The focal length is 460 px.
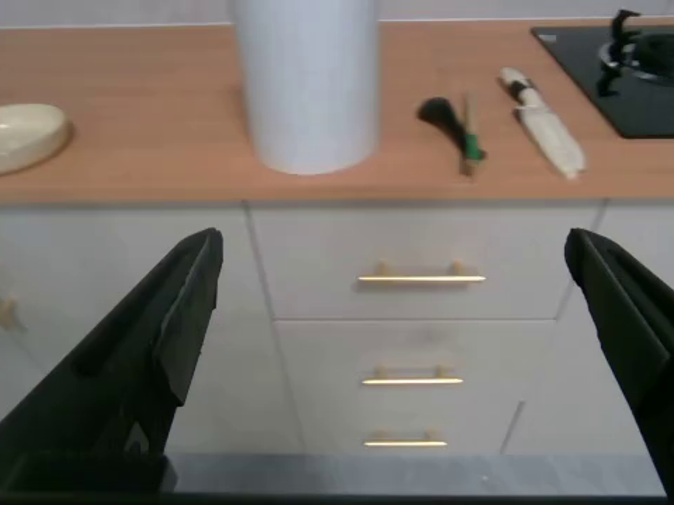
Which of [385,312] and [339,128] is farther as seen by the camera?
[385,312]

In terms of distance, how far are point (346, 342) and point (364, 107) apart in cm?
34.2

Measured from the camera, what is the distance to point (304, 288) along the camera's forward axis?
0.573 m

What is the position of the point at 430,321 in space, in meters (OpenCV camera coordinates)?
(0.125, 0.092, 0.606)

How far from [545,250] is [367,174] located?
0.711 feet

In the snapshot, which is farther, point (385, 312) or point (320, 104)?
point (385, 312)

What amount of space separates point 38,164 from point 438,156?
1.370 feet

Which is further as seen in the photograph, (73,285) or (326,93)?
(73,285)

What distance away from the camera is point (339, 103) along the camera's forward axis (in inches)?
16.63

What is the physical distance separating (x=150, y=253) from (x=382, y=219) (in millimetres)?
269

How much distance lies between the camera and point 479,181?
43.3 cm

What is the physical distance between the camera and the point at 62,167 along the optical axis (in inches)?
19.36

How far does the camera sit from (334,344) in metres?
0.658

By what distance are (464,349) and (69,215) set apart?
20.50 inches

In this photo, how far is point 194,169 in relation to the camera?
0.480 meters

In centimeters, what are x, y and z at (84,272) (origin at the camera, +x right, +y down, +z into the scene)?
(-30.3, 2.5, 57.2)

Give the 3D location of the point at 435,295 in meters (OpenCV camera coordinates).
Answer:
(0.124, 0.053, 0.567)

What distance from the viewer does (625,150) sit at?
17.96 inches

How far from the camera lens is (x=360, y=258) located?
20.85 inches

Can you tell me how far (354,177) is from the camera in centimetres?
45.3

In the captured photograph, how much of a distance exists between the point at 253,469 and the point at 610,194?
2.729ft
